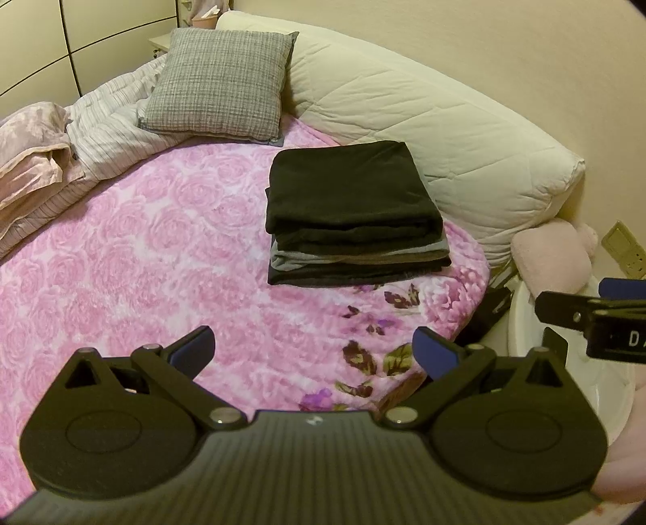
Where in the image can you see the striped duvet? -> <117, 117>
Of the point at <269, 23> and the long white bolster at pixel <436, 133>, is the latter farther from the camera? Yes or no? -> no
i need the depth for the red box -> not in frame
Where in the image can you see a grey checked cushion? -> <220, 81>
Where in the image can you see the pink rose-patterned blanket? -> <141, 258>
